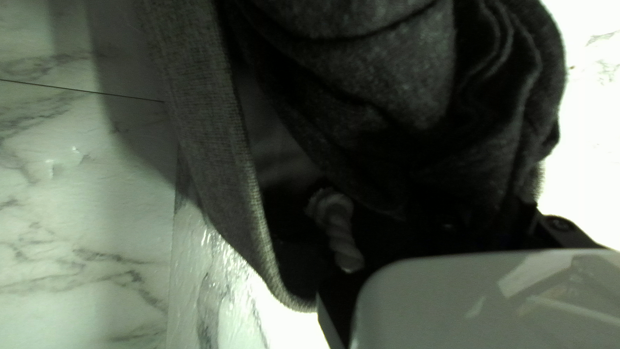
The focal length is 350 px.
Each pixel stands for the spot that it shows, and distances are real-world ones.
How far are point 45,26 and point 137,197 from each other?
120 mm

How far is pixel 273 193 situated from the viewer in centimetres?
27.9

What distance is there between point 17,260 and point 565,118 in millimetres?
560

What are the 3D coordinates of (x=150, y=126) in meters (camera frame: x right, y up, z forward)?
(-0.114, 0.040, 0.246)

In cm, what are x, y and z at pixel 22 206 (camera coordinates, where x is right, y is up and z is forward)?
(-18.5, -1.5, 22.2)

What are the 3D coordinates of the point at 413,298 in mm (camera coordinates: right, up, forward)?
(20, -23, 69)

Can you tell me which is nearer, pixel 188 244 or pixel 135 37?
pixel 135 37

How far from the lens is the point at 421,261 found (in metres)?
0.077

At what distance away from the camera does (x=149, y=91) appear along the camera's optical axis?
0.797 ft

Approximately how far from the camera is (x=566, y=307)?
66mm

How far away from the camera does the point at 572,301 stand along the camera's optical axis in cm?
6.7

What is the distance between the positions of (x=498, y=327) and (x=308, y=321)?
0.275 meters

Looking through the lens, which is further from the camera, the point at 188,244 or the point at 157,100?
the point at 188,244

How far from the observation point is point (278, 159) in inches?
10.83

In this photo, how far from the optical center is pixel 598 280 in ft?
0.233

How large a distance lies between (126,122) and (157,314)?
0.142 metres

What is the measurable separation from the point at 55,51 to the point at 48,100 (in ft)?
0.101

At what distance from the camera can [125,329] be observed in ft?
0.827

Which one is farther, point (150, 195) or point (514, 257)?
point (150, 195)

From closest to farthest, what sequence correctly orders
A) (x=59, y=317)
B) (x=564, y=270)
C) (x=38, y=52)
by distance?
(x=564, y=270) → (x=38, y=52) → (x=59, y=317)

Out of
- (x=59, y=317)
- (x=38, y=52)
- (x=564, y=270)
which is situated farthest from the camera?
(x=59, y=317)

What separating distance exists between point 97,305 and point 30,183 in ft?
0.307

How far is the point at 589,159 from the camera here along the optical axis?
1.505 ft
